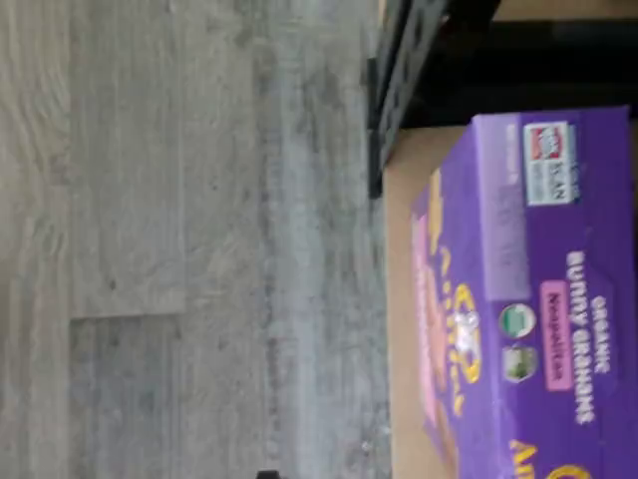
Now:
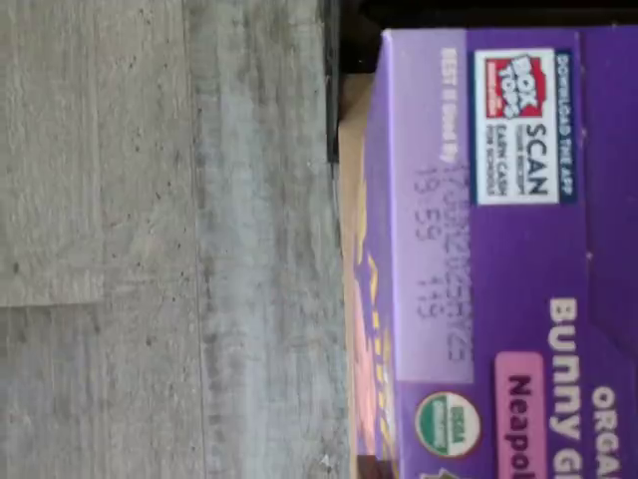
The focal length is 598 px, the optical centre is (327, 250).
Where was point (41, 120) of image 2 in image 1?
[137, 164]
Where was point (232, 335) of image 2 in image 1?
[288, 340]
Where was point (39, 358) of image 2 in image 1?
[130, 358]
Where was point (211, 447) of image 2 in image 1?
[270, 434]
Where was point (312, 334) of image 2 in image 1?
[354, 340]
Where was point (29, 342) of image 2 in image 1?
[121, 347]
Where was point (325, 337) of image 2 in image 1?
[365, 342]
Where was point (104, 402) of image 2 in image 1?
[182, 397]
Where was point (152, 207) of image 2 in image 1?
[225, 235]
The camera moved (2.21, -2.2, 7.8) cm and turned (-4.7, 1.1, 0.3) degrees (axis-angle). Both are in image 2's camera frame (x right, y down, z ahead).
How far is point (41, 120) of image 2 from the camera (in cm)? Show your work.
Same point in image 1: (137, 164)
Lens distortion: small
Without the rotation = (137, 164) rotated by (4.7, -1.1, -0.3) degrees = (121, 114)
Disparity in x = 121 − 41 = 80 px
Pixels from centre = 121 − 327 = -206 px
Depth = (focal length × move right − pixels from centre × move ahead) / disparity = (598 × 2.21 − (-206) × 7.8) / 80 = (1321.58 − (-1606.8)) / 80 = 2928.38 / 80 = 36.6 cm
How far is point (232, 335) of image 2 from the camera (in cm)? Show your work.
Same point in image 1: (288, 340)
Lens distortion: small
Without the rotation = (288, 340) rotated by (4.7, -1.1, -0.3) degrees = (277, 291)
Disparity in x = 277 − 232 = 45 px
Pixels from centre = 277 − 327 = -50 px
Depth = (focal length × move right − pixels from centre × move ahead) / disparity = (598 × 2.21 − (-50) × 7.8) / 45 = (1321.58 − (-390)) / 45 = 1711.58 / 45 = 38.0 cm
